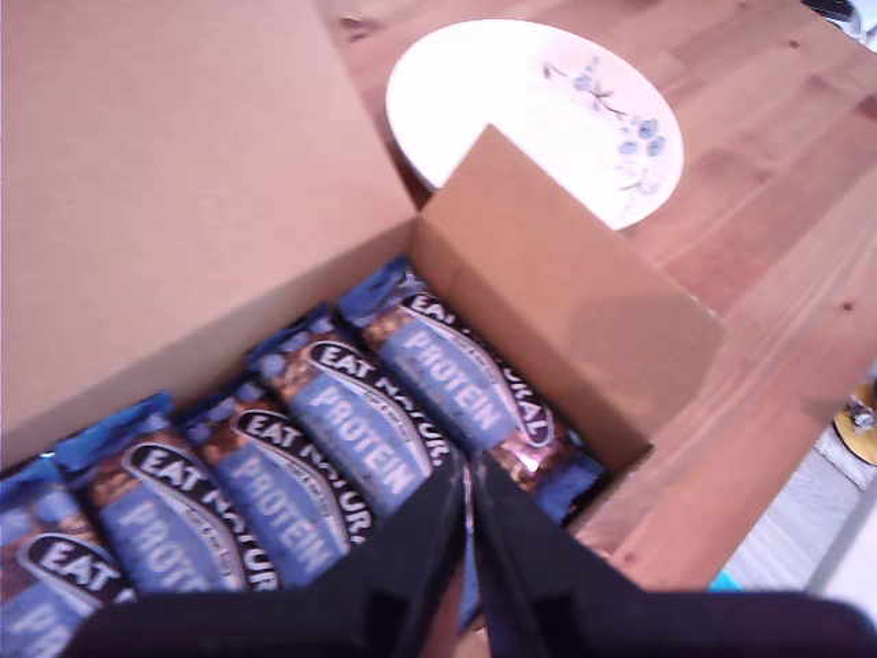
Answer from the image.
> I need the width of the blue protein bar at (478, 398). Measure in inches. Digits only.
1.6
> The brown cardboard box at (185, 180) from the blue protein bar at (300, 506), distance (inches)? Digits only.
5.2
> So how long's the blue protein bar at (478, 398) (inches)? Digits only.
5.3
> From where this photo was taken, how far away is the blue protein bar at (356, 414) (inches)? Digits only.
10.0
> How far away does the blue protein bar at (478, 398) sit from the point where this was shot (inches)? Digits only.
10.4
